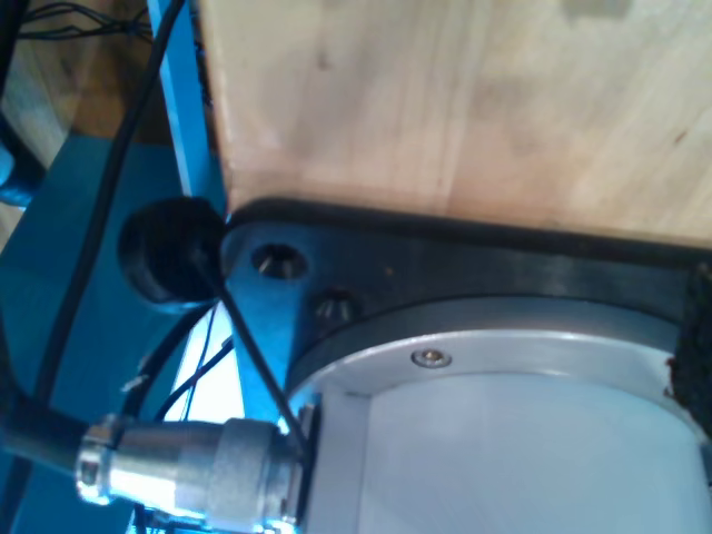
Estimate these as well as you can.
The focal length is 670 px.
What's the distance from my viewpoint to the black plate at x=467, y=261? Report lengths in metres.

0.122 meters

Judging from the image, how far is the black plate at x=467, y=261 from point x=521, y=125? Report lengths in metres.

0.028 meters

does point x=375, y=118 exceed 0.052 meters in distance from the camera
Return a boolean.

true

What's the range from the camera to point x=416, y=513? Report lengths in metres.

0.128 meters

Of point x=521, y=125 and point x=674, y=495, which one is farther from the camera?

point x=674, y=495

